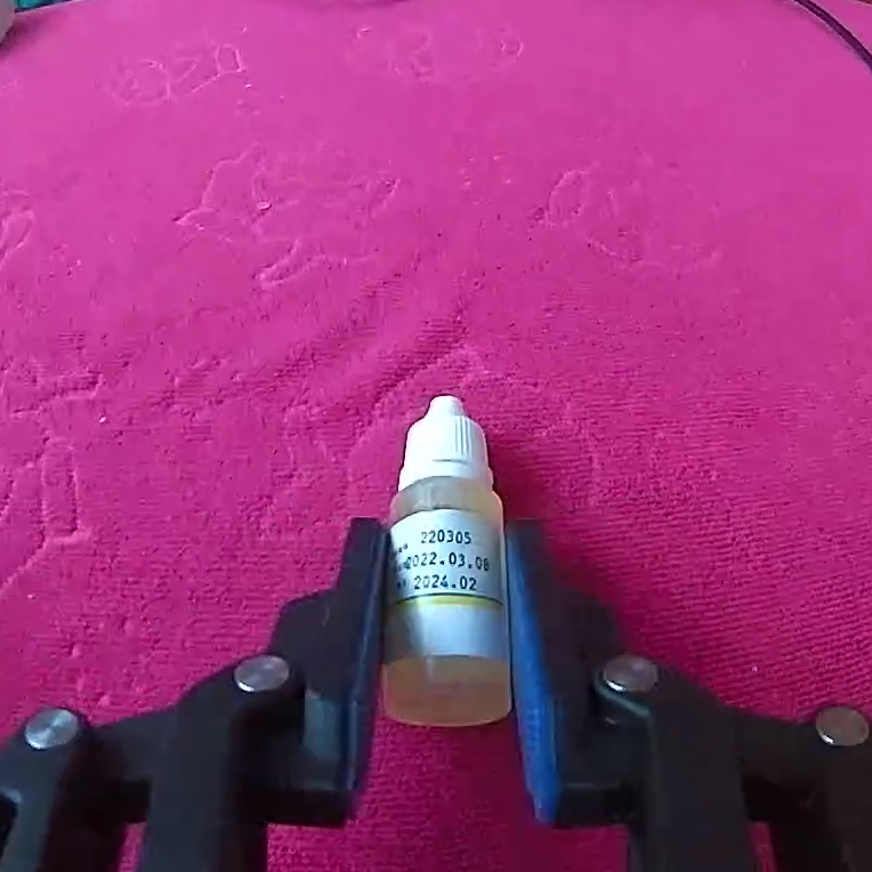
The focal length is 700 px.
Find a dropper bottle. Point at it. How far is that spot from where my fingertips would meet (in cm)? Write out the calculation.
Where the fingertips would meet: at (449, 547), depth ≈ 12.9 cm
Dropper bottle: at (445, 568), depth ≈ 10.7 cm
Ahead = object depth − fingertip depth = 10.7 − 12.9 = -2.2 cm
Right of the fingertips ≈ -0.1 cm
Down from the fingertips ≈ -0.3 cm
Straight-line distance = √(ahead² + right² + down²) = √((-2.2)² + (-0.1)² + (-0.3)²) = 2.2 cm
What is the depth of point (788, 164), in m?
0.211
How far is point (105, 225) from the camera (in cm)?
19.1
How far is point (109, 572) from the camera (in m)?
0.125
